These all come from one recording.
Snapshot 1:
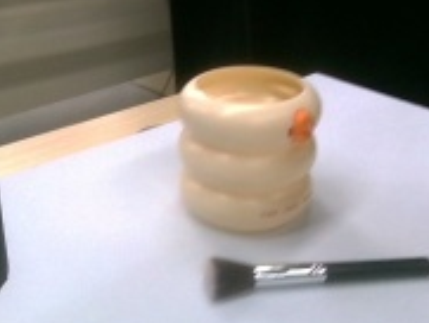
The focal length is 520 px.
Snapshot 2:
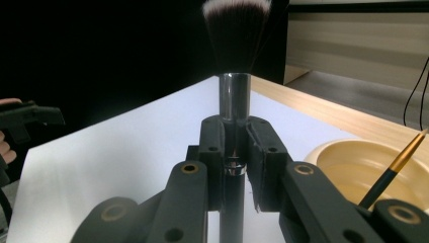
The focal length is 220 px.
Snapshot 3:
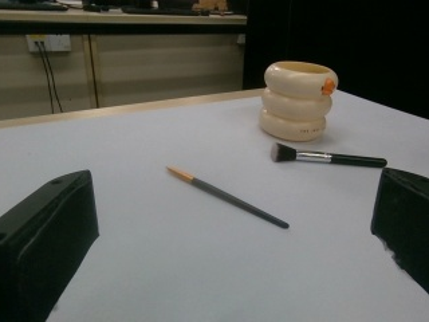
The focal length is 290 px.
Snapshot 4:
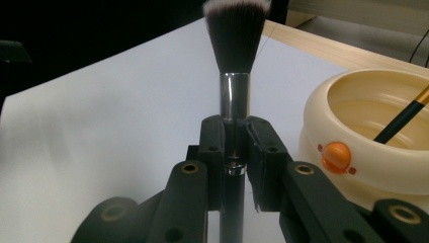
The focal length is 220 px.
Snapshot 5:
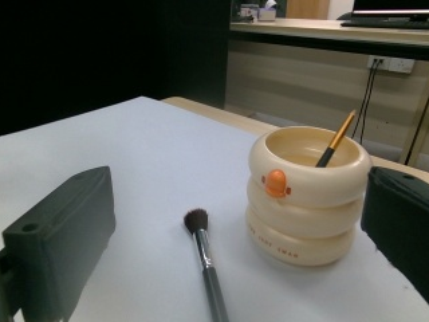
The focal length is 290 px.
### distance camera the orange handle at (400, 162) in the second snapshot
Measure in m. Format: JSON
{"answer_m": 0.177}

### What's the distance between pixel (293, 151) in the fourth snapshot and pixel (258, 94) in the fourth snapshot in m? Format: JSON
{"answer_m": 0.110}

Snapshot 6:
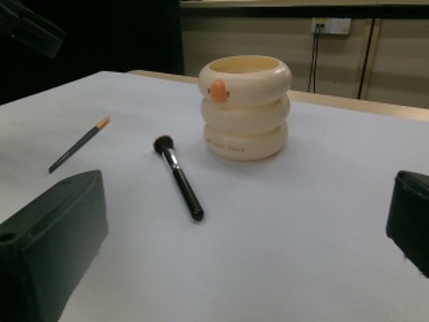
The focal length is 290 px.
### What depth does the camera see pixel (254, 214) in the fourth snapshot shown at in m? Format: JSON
{"answer_m": 0.202}

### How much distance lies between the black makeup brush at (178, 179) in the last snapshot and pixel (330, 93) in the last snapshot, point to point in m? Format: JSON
{"answer_m": 1.444}

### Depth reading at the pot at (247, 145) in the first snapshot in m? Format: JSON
{"answer_m": 0.338}

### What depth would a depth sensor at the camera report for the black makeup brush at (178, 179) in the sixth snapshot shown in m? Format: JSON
{"answer_m": 0.298}

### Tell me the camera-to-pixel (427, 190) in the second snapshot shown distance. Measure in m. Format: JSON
{"answer_m": 0.156}

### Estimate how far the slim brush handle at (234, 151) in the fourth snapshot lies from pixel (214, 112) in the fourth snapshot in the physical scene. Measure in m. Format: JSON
{"answer_m": 0.223}

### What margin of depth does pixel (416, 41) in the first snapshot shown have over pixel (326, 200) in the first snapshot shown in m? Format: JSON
{"answer_m": 0.729}

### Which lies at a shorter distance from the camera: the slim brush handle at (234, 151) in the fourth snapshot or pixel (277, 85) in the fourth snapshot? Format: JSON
{"answer": "slim brush handle at (234, 151) in the fourth snapshot"}

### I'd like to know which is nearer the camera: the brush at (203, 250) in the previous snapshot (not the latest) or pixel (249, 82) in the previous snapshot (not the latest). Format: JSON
{"answer": "brush at (203, 250) in the previous snapshot (not the latest)"}

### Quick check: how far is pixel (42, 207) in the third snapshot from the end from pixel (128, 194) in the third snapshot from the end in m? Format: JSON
{"answer_m": 0.099}

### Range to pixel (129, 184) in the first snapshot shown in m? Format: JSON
{"answer_m": 0.438}

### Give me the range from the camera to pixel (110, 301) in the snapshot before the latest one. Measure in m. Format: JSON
{"answer_m": 0.230}

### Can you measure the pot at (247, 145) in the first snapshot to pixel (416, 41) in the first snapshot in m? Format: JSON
{"answer_m": 0.950}

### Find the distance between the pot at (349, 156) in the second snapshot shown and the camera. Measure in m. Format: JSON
{"answer_m": 0.211}

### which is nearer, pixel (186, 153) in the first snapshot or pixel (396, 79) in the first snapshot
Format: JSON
{"answer": "pixel (186, 153) in the first snapshot"}

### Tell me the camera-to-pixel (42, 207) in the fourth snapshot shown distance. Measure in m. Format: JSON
{"answer_m": 0.242}

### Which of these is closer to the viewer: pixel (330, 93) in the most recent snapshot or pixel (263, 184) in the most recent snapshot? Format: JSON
{"answer": "pixel (263, 184) in the most recent snapshot"}

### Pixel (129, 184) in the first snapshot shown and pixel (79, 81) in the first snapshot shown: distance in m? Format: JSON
{"answer_m": 1.406}

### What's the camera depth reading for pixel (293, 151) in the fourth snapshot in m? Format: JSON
{"answer_m": 0.243}

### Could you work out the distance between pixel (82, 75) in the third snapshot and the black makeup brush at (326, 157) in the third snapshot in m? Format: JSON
{"answer_m": 1.396}

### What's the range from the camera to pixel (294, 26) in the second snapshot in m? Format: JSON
{"answer_m": 1.583}

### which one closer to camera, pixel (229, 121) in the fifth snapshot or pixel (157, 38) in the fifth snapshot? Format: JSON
{"answer": "pixel (229, 121) in the fifth snapshot"}

